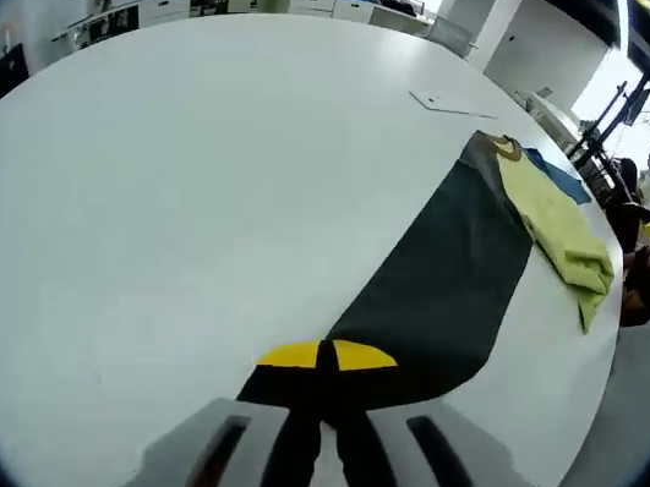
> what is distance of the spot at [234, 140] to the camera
21.7cm
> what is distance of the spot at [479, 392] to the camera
14.7cm
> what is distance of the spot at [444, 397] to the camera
14.1cm
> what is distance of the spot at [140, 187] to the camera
17.0cm
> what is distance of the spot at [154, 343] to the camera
12.2cm
